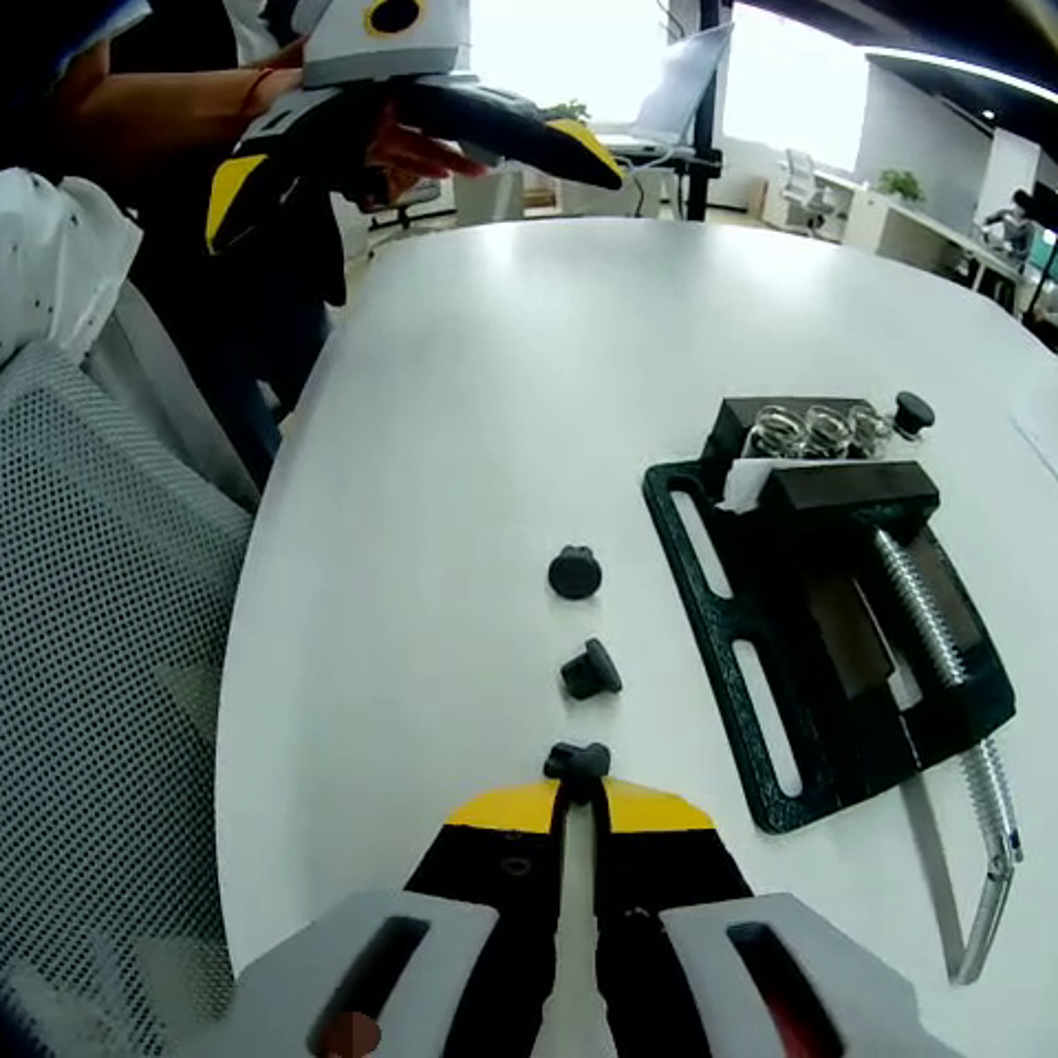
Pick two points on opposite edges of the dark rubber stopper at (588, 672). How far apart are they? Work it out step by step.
True size ~ 1.6 cm
Opposite edges: (564, 685), (612, 661)
Size in the image = sqrt((612 - 564)**2 + (685 - 661)**2) = 54 px
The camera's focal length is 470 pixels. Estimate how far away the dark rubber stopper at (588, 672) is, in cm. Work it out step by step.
Distance = focal length * true size / size in the image = 470 * 1.6 / 54 = 13.9 cm
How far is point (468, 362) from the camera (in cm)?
26.1
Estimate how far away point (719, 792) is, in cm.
12.6
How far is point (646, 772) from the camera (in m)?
0.130
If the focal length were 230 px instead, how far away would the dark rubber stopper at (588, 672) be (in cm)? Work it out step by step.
Distance = focal length * true size / size in the image = 230 * 1.6 / 54 = 6.8 cm
